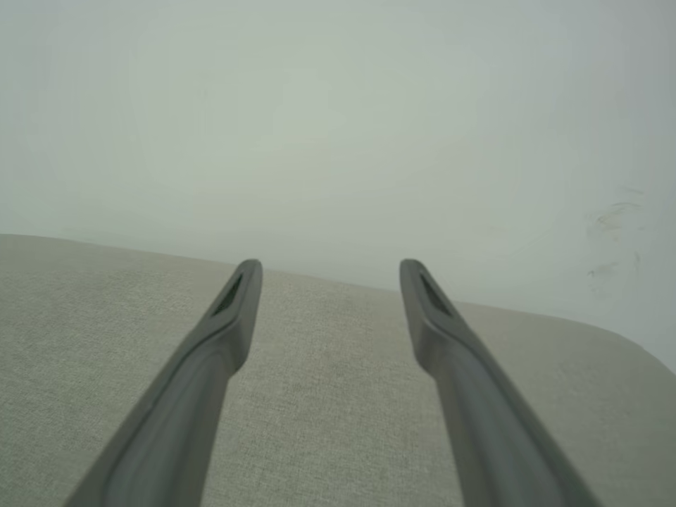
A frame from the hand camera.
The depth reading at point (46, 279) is 41.2 cm.
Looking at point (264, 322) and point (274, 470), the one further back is point (264, 322).
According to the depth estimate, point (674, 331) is 62.9 cm from the camera.
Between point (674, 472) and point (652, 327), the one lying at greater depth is point (652, 327).
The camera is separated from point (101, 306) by 37.1 cm.
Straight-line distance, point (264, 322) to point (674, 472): 38.0 cm.
